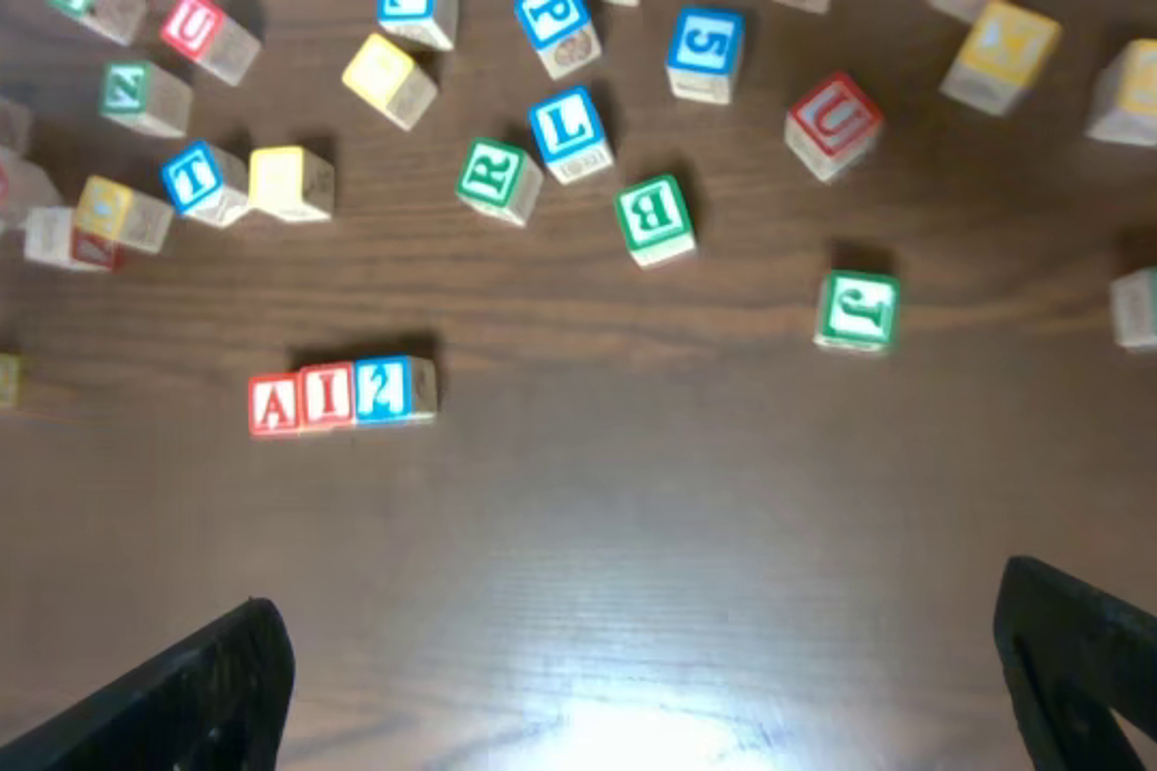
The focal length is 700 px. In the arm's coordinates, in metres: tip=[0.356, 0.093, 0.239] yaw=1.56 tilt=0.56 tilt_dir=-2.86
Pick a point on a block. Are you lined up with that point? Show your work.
Block: at (1008, 46)
Spot straight below the gripper: (712, 507)
Error right in the picture: about 0.130 m
Error up in the picture: about 0.200 m
Picture right, in the arm's axes = (cos(yaw), sin(yaw)) = (cos(1.56), sin(1.56)) = (0.011, 1.000)
Picture up, in the arm's axes = (-sin(yaw), cos(yaw)) = (-1.000, 0.011)
Move = error right * picture right + error up * picture up = 0.130 * (0.011, 1.000) + 0.200 * (-1.000, 0.011) = (-0.199, 0.132) m
Target = tip + move = (0.356, 0.093) + (-0.199, 0.132) = (0.157, 0.225) m
Distance to move = sqrt((-0.199)^2 + 0.132^2) = 0.239 m
Lined up (within 0.02 m)? 0.239 >= 0.02, so no
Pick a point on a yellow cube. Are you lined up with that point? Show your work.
Yellow cube: at (290, 174)
Spot straight below the gripper: (712, 507)
Error right in the picture: about -0.212 m
Error up in the picture: about 0.168 m
Picture right, in the arm's axes = (cos(yaw), sin(yaw)) = (cos(1.56), sin(1.56)) = (0.011, 1.000)
Picture up, in the arm's axes = (-sin(yaw), cos(yaw)) = (-1.000, 0.011)
Move = error right * picture right + error up * picture up = -0.212 * (0.011, 1.000) + 0.168 * (-1.000, 0.011) = (-0.170, -0.210) m
Target = tip + move = (0.356, 0.093) + (-0.170, -0.210) = (0.186, -0.117) m
Distance to move = sqrt((-0.170)^2 + (-0.210)^2) = 0.270 m
Lined up (within 0.02 m)? 0.270 >= 0.02, so no
